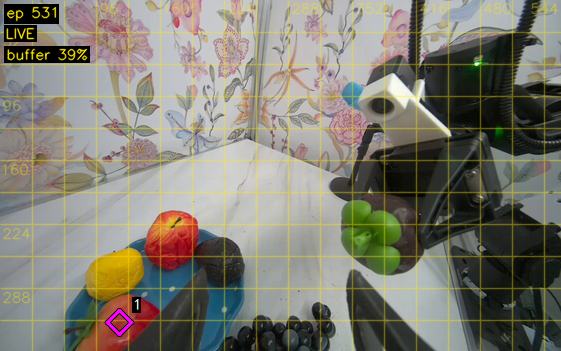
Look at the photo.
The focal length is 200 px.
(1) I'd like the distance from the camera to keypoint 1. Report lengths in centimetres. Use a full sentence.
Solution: In camera coordinates, keypoint 1 has a depth of 18.6 cm.
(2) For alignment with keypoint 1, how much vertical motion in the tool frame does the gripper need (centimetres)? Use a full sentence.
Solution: The up/down move of the end effector in its own frame that lines it up with keypoint 1 is 11.6 cm down.
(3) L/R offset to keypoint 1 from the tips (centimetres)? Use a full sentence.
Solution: The horizontal offset in the image from the tool tip to keypoint 1 is 15.1 cm to the left.
